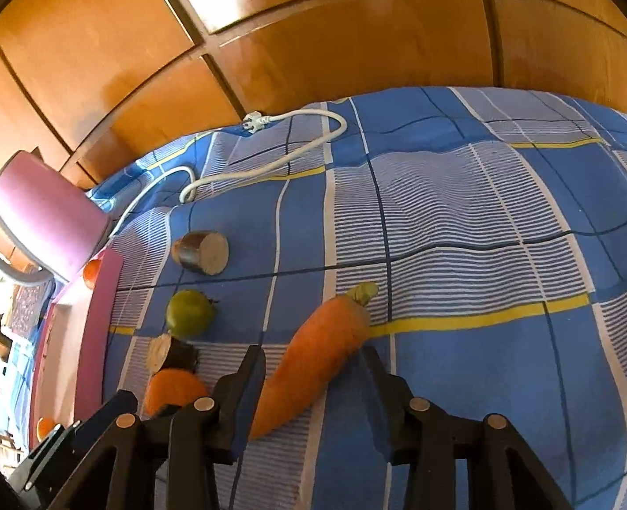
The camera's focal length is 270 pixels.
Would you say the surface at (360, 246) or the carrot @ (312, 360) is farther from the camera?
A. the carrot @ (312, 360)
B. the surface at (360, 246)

B.

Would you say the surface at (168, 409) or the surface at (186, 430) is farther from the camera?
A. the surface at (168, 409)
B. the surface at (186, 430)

A.

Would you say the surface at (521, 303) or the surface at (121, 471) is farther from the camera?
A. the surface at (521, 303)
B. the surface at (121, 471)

A.

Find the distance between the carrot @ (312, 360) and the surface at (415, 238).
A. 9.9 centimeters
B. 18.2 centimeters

A.

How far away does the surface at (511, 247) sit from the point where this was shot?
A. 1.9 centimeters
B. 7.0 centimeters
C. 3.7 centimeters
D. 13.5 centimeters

D.

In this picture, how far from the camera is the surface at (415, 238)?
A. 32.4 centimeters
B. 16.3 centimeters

B.

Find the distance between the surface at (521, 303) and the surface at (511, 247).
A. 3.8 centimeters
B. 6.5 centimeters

A.

